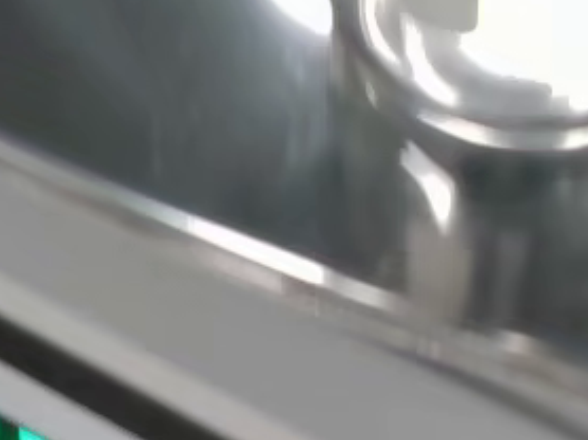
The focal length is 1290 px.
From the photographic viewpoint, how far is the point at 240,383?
0.627 feet

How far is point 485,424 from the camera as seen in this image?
184mm

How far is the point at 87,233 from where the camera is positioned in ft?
0.678

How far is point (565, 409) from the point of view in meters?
0.184

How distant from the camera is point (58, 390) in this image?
0.197m

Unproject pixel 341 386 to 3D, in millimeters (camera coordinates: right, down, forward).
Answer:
(7, 24, 189)

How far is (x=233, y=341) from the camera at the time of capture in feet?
0.639

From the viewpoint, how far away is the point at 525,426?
0.183 m

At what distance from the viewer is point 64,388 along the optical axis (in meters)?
0.196

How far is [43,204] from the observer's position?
8.26 inches
